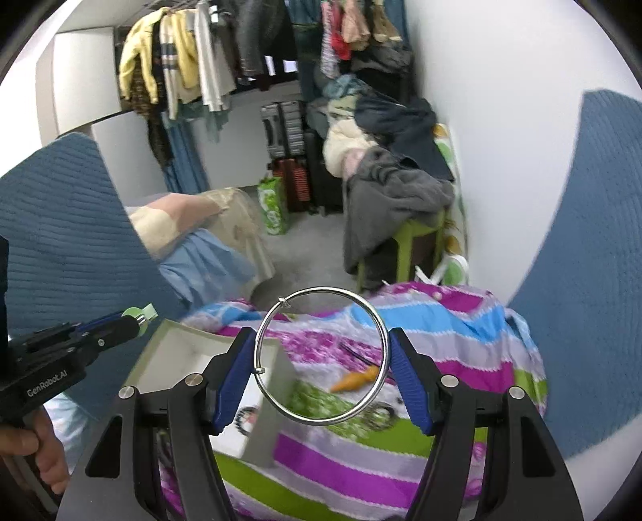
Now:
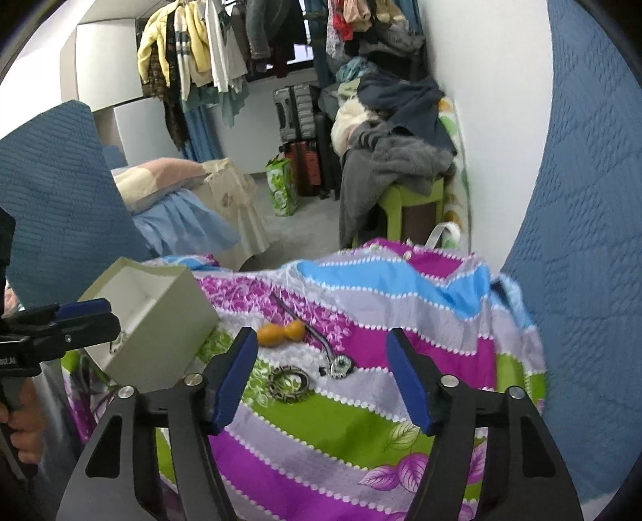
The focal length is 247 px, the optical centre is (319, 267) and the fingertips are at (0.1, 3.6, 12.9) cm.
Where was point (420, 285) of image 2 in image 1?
[454, 323]
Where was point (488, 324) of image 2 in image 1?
[507, 350]
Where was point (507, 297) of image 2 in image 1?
[519, 331]
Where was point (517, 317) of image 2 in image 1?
[526, 343]
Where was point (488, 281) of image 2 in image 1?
[504, 318]
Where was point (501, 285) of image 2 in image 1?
[513, 321]
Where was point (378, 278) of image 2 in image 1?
[422, 320]
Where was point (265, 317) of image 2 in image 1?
[344, 367]
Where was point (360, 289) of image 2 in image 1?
[410, 331]
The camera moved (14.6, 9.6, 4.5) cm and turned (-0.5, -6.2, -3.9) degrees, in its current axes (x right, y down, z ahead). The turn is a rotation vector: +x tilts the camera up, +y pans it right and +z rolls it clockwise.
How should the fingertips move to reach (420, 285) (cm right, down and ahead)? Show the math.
In image 1: (454, 323)
Lens distortion: too large to triangulate
Estimated depth ~ 33.4 cm
Right of the camera ~ 14.6 cm
Down from the camera ~ 2.7 cm
Offset = (right, down, depth) - fingertips = (14.6, 2.7, 33.4) - (0.1, 3.6, 12.9) = (14.5, -0.9, 20.5) cm
Between the fingers? no
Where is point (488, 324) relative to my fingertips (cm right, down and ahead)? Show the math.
In image 1: (507, 350)
Lens distortion: too large to triangulate
Estimated depth ~ 23.2 cm
Right of the camera ~ 19.8 cm
Down from the camera ~ 6.7 cm
Offset = (right, down, depth) - fingertips = (19.8, 6.7, 23.2) - (0.1, 3.6, 12.9) = (19.7, 3.1, 10.3) cm
Between the fingers? no
